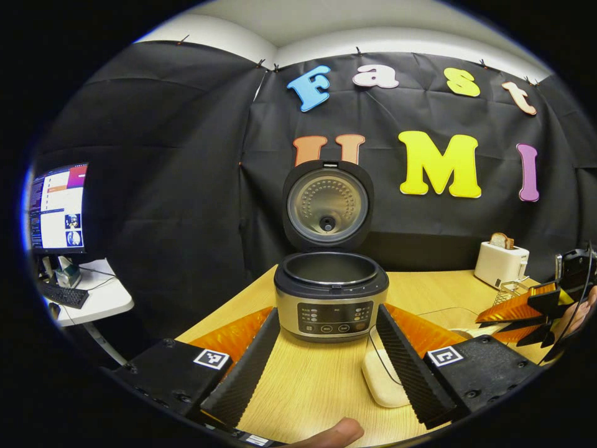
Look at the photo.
What distance is the spot at (444, 186) from the camera at in cm? Answer in JSON.
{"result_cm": 57.7}

Please tell me the depth of the rice cooker located at (331, 298) as seen from the camera. Give it in cm. Answer in JSON.
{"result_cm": 26.6}

The spot at (280, 213) farther than the spot at (354, 339) by in cm? Answer in JSON.
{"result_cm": 56.9}

Which has the lower depth value, the spot at (411, 170) or the spot at (462, 300)? Answer in JSON.
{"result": "spot at (462, 300)"}

I need to know: is the spot at (187, 182) over 30 cm from the camera? Answer in JSON.
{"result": true}

I want to know how far the spot at (472, 142) is from the camera. Give it in cm. Answer in JSON.
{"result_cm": 48.0}

Straight-line distance, the spot at (411, 170) to the rice cooker located at (331, 298) in cm? Answer in JSON.
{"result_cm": 63.5}

How much is the distance from the spot at (280, 213) to the spot at (187, 182) in cm? Answer in JSON.
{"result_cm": 45.5}

